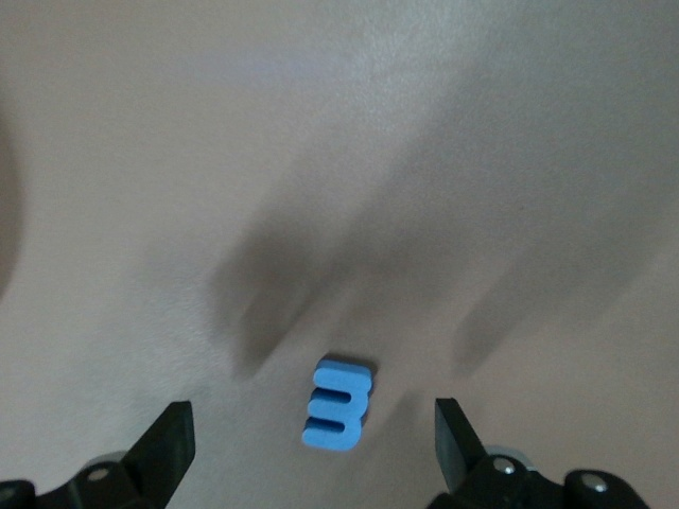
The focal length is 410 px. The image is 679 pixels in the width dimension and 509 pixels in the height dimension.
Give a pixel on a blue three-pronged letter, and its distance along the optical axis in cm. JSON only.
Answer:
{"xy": [340, 403], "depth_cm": 17.1}

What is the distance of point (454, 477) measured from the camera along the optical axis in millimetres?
122

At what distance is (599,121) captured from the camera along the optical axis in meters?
0.154

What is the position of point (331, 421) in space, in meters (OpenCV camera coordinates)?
(-0.004, 0.072, 0.178)

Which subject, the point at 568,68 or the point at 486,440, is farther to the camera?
the point at 486,440

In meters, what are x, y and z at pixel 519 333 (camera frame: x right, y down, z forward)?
(0.074, 0.032, 0.171)

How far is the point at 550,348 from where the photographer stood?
0.563 feet

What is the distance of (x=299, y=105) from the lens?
155 mm

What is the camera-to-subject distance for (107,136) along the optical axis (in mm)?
159

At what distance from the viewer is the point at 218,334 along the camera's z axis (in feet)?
0.569

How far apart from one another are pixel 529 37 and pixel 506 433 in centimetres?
16.1

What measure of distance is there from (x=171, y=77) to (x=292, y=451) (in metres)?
0.164

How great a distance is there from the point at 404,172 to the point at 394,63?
0.132ft

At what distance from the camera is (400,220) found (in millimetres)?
163

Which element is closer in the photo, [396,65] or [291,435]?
[396,65]

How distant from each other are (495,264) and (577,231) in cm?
3.4

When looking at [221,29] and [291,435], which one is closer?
[221,29]

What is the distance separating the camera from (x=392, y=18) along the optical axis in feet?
0.488
